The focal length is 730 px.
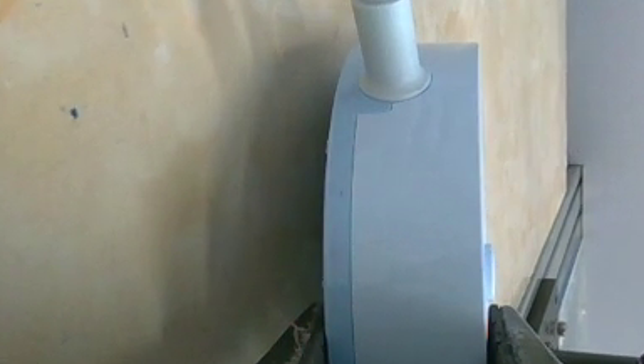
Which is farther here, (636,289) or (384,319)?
(636,289)

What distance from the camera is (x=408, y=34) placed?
129mm

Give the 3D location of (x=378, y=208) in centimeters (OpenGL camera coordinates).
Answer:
(1.0, -0.5, -12.4)

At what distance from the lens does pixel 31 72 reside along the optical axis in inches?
3.99

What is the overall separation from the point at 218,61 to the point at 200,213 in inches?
1.13

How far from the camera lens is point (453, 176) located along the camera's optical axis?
124mm

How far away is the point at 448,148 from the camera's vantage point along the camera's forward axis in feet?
0.415

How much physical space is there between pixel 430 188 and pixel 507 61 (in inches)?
10.16

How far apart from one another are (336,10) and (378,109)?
0.060 m

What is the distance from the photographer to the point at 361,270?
122 millimetres

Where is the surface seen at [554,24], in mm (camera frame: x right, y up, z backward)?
(162, 110, -495)

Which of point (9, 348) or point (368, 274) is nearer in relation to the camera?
point (9, 348)

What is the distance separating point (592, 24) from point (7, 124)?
0.611m

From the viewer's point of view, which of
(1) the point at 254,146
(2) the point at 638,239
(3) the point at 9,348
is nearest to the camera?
(3) the point at 9,348

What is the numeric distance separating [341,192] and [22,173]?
50mm

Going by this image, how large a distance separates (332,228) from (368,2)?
3.9 cm

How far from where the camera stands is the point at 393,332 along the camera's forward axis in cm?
12.1

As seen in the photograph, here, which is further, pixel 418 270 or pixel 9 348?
pixel 418 270

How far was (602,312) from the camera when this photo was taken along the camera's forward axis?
2.312 ft

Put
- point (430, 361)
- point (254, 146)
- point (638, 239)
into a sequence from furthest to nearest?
point (638, 239), point (254, 146), point (430, 361)

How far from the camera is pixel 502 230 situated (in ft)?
1.193

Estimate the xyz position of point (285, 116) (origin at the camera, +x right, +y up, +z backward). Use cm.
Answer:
(-0.7, 1.4, -16.3)

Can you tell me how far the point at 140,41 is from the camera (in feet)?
0.394
